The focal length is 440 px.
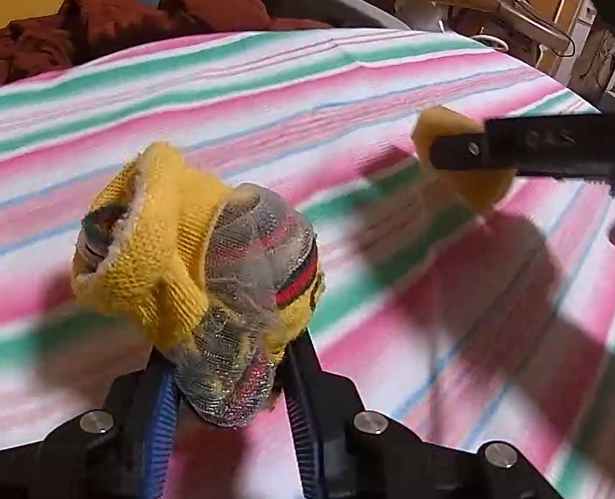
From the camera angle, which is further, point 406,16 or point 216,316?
point 406,16

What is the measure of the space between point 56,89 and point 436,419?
290 mm

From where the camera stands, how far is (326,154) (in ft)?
0.889

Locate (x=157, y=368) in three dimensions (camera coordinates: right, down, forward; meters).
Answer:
(-0.032, 0.027, 0.091)

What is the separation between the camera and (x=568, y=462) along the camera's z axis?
15.2cm

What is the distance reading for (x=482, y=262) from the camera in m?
0.234

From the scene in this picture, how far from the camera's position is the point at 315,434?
0.253ft

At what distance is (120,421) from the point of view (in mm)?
75

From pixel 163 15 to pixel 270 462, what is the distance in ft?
1.288

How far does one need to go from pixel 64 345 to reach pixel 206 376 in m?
0.079

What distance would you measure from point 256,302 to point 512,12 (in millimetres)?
1765

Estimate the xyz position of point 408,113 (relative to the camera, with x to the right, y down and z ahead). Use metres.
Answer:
(0.086, -0.109, 0.343)

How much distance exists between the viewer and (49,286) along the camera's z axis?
5.98 inches

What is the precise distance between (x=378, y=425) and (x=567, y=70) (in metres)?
2.301

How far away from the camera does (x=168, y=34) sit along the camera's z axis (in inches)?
14.12

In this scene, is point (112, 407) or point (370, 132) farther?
point (370, 132)

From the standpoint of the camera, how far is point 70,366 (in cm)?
13.3

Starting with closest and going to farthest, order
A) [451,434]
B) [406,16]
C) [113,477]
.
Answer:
[113,477]
[451,434]
[406,16]

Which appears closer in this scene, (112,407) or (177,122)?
(112,407)

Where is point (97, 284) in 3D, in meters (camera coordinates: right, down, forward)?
(-0.040, 0.007, 0.079)

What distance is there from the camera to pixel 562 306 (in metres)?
0.224

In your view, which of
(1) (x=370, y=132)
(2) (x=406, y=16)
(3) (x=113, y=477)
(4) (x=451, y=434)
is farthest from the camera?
(2) (x=406, y=16)

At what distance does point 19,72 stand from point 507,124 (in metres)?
0.565
